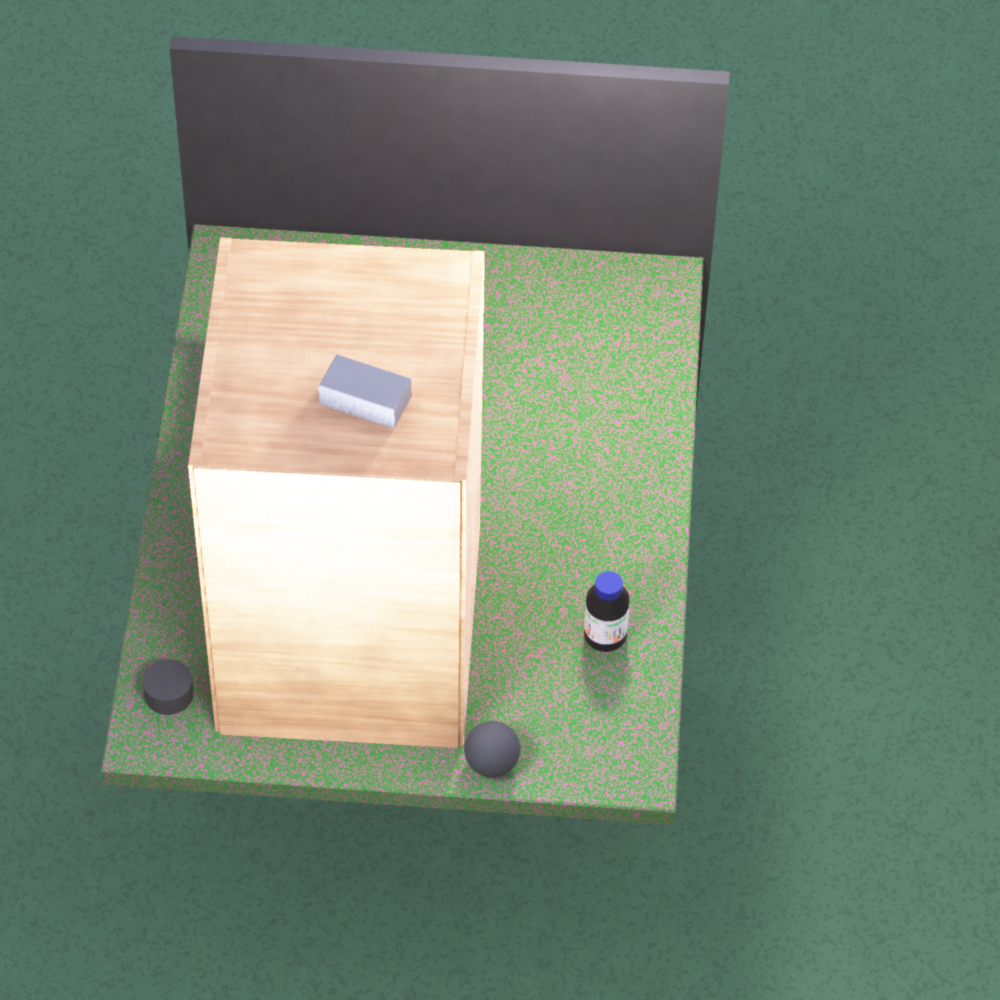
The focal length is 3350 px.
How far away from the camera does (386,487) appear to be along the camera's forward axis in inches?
128.05

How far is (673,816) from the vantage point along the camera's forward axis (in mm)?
3592

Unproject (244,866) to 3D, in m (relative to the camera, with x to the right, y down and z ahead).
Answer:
(-0.348, 0.499, 4.560)

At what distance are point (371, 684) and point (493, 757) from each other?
15.3cm

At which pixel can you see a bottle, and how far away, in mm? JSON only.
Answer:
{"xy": [606, 613], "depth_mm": 3647}

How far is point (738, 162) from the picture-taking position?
533.4 cm

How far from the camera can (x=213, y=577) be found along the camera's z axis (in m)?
3.393

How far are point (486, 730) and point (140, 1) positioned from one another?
2303mm

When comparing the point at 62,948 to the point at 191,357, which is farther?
the point at 62,948

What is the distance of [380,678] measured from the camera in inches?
138.81

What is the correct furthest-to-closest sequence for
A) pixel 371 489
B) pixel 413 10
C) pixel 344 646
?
1. pixel 413 10
2. pixel 344 646
3. pixel 371 489

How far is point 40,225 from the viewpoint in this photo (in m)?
5.235

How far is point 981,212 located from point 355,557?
7.183 feet

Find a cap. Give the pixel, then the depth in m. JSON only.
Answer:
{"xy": [168, 687], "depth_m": 3.634}

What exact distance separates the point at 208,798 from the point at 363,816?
0.709 ft

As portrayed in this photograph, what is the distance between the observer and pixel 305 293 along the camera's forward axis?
3378mm

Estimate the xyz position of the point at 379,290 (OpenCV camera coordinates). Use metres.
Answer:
(-0.122, -0.212, 3.382)

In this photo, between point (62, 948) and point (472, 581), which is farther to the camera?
point (62, 948)

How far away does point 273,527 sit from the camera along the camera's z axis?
10.882ft
